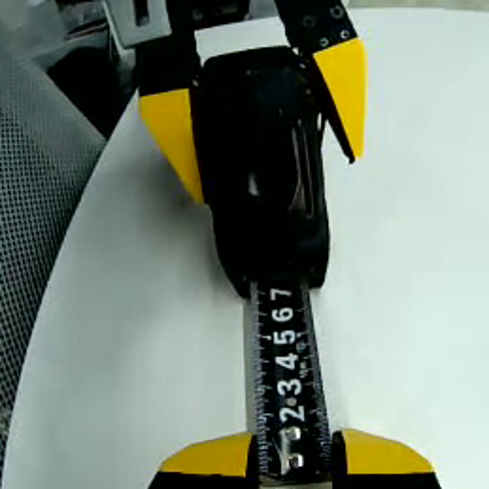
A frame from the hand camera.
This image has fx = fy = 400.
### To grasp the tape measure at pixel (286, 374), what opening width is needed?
2.2 centimeters

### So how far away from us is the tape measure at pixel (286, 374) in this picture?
12.9 centimeters

